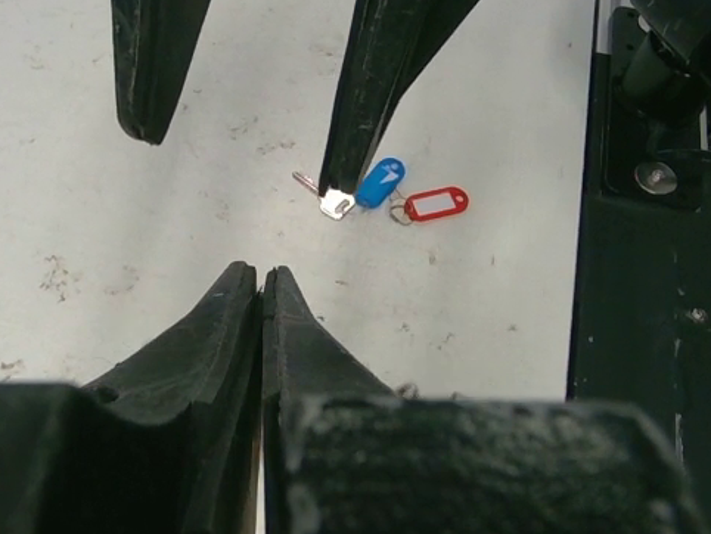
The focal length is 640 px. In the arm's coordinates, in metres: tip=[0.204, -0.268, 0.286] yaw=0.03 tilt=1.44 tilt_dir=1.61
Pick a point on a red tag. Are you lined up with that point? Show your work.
Red tag: pixel (432, 204)
Going straight down, the gripper lands at: (284, 473)
Error right in the image ≈ 0.108 m
Error up in the image ≈ 0.186 m
Image right, in the arm's axes = (cos(yaw), sin(yaw)) = (cos(0.03), sin(0.03)) = (1.000, 0.030)
Image up, in the arm's axes = (-sin(yaw), cos(yaw)) = (-0.030, 1.000)
Move = error right × image right + error up × image up = 0.108 × (1.000, 0.030) + 0.186 × (-0.030, 1.000) = (0.102, 0.189) m
Goal = tip + move = (0.204, -0.268) + (0.102, 0.189) = (0.306, -0.079) m
Length of the move = √(0.102² + 0.189²) = 0.215 m
Lined up (within 0.02 m)? 0.215 ≥ 0.02, so no
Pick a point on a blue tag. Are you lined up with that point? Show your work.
Blue tag: pixel (381, 185)
Going straight down, the gripper lands at: (284, 473)
Error right in the image ≈ 0.070 m
Error up in the image ≈ 0.200 m
Image right, in the arm's axes = (cos(yaw), sin(yaw)) = (cos(0.03), sin(0.03)) = (1.000, 0.030)
Image up, in the arm's axes = (-sin(yaw), cos(yaw)) = (-0.030, 1.000)
Move = error right × image right + error up × image up = 0.070 × (1.000, 0.030) + 0.200 × (-0.030, 1.000) = (0.064, 0.202) m
Goal = tip + move = (0.204, -0.268) + (0.064, 0.202) = (0.268, -0.066) m
Length of the move = √(0.064² + 0.202²) = 0.212 m
Lined up (within 0.02 m)? 0.212 ≥ 0.02, so no
